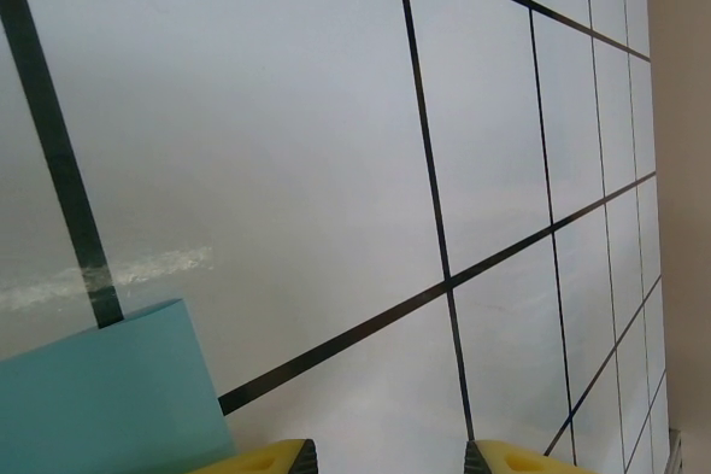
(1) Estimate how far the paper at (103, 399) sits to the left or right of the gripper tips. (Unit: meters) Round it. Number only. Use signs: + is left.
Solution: 0.04
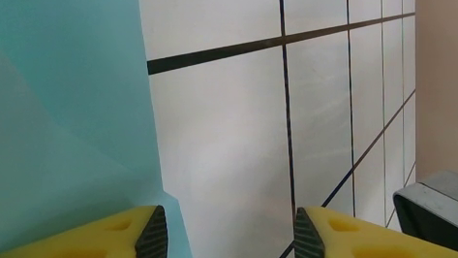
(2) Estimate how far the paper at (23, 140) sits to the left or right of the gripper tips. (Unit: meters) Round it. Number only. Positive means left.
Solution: 0.04
